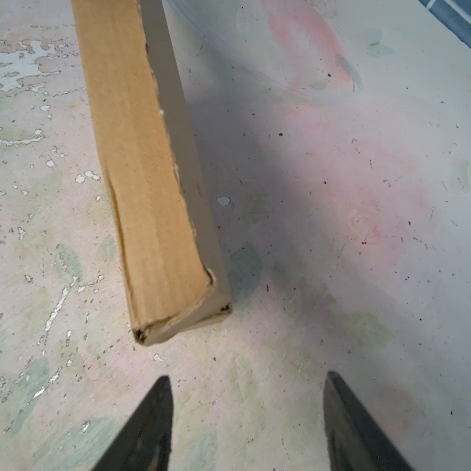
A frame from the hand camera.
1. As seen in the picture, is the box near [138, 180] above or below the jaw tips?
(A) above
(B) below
(A)
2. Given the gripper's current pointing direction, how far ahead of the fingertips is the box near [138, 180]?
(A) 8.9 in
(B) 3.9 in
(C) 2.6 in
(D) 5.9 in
(C)
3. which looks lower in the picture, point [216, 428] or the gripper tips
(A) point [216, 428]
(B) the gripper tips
(A)
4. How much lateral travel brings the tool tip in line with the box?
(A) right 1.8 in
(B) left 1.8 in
(B)
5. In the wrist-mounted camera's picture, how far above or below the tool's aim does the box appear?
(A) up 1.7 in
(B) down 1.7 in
(A)
